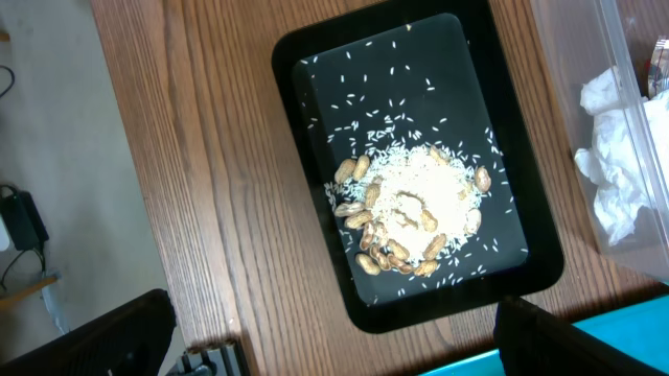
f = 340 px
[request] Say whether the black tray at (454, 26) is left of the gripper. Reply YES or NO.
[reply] NO
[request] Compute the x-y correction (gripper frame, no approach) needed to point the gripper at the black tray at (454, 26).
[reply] right by 11.1 cm; up by 7.0 cm
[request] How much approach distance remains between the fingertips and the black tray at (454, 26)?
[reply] approx. 27.9 cm
